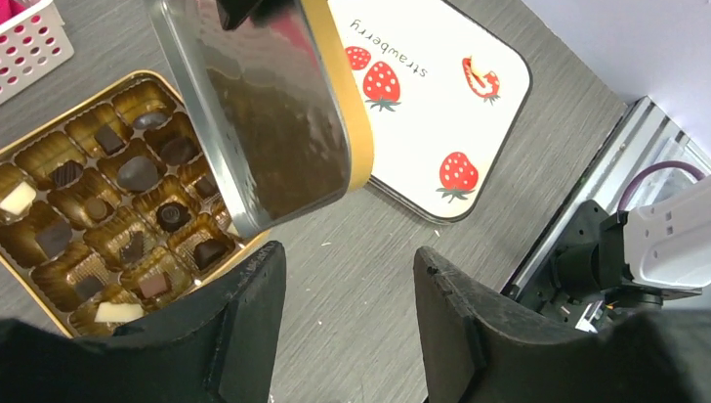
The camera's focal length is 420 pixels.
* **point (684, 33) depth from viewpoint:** 522 mm
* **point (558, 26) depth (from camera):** 596 mm
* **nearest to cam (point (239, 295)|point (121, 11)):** point (239, 295)
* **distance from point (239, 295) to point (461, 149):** 435 mm
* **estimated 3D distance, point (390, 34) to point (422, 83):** 72 mm
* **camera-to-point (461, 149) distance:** 496 mm
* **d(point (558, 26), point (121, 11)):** 557 mm
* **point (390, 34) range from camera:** 512 mm
